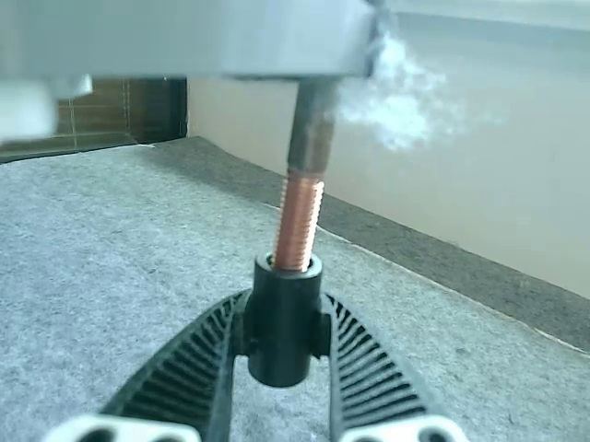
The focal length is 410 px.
When the spot at pixel (370, 203) and the spot at pixel (504, 296) are compared by camera distance, the farther is the spot at pixel (370, 203).
The spot at pixel (37, 204) has a depth from the camera of 0.475 m.
The spot at pixel (370, 203) and the spot at pixel (183, 198) sit about 0.245 m from each other.
Comparing the spot at pixel (239, 273) with the spot at pixel (432, 33), the nearer to the camera is the spot at pixel (239, 273).
